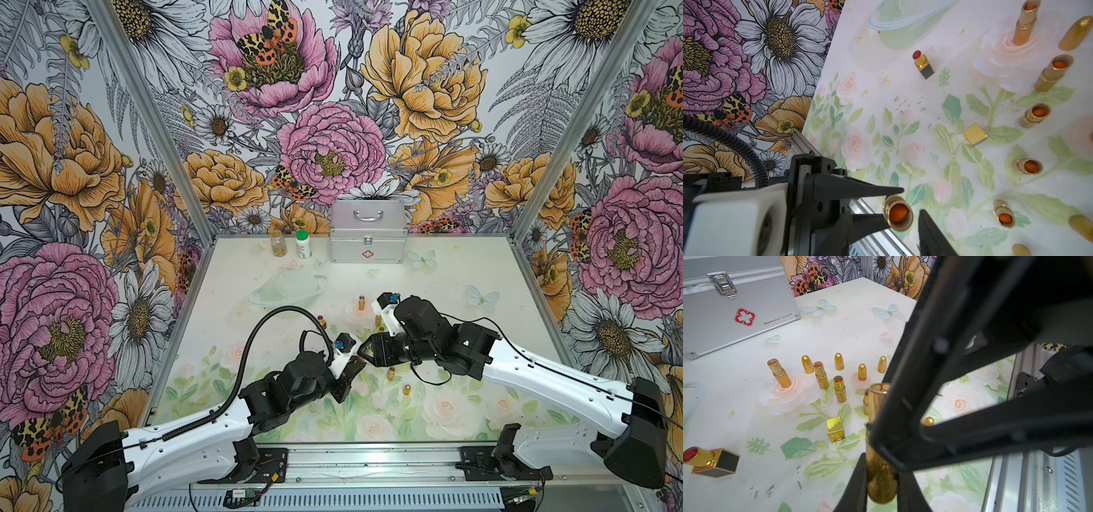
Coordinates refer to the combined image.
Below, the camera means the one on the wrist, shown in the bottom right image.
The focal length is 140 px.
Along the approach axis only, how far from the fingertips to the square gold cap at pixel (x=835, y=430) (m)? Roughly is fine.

0.10 m.

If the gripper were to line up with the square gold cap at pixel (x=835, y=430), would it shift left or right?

Should be left.

